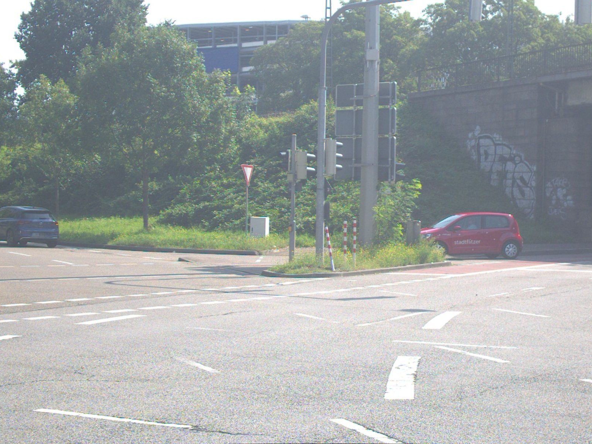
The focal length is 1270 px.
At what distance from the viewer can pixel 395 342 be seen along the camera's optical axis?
49.6 feet

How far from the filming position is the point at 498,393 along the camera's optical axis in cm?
1133

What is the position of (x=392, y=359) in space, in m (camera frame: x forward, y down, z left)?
(13.73, 1.48, -1.04)

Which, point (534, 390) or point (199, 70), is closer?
point (534, 390)

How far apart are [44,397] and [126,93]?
39154 millimetres

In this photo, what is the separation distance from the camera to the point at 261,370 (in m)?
12.7

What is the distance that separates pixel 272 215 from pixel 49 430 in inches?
1534

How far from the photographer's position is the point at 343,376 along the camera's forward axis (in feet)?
39.9

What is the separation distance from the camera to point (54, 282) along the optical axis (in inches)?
1024

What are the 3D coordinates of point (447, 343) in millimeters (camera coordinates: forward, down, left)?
(15214, 1450, -1819)

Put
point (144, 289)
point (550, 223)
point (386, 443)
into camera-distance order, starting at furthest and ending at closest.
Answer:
1. point (550, 223)
2. point (144, 289)
3. point (386, 443)

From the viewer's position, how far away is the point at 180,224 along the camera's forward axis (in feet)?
173

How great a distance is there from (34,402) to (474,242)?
29.2 meters

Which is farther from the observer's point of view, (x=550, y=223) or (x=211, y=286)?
(x=550, y=223)

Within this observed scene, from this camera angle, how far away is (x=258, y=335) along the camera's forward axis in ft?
52.7

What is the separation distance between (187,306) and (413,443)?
38.8ft

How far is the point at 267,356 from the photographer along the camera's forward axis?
13891 millimetres

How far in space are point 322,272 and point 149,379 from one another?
17.0 meters

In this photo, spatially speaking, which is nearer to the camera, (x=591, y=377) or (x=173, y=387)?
(x=173, y=387)

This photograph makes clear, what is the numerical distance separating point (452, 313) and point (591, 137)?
29.6 meters

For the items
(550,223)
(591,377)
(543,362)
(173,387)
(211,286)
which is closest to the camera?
(173,387)

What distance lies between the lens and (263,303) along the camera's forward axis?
2115cm

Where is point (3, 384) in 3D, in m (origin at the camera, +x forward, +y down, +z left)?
(11.75, 1.49, 2.70)
